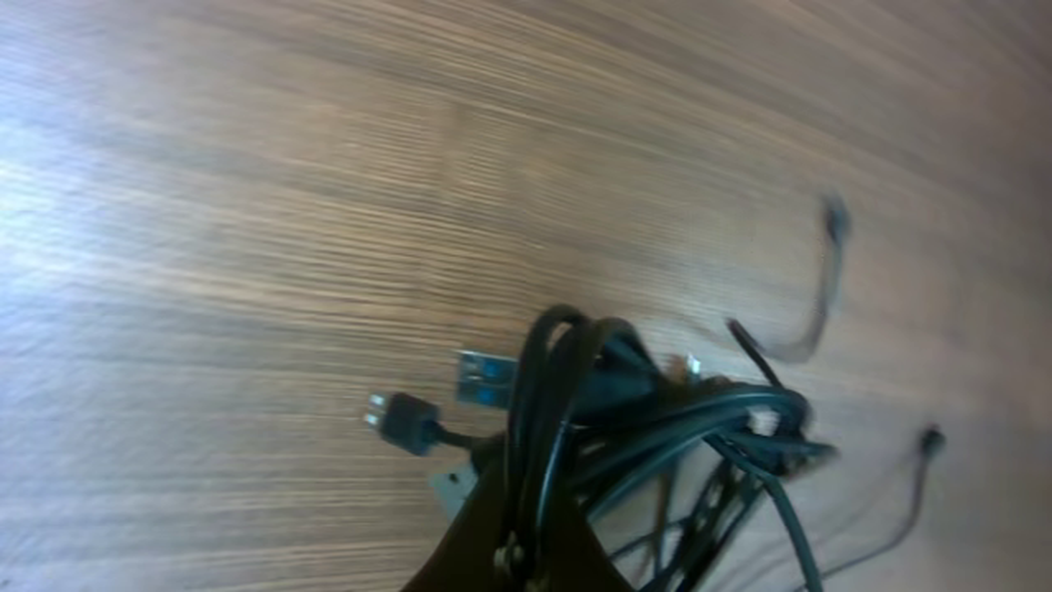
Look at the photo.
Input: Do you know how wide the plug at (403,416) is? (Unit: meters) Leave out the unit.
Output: 0.020
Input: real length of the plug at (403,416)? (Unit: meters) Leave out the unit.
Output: 0.028
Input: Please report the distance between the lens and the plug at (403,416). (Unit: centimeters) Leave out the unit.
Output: 21.5
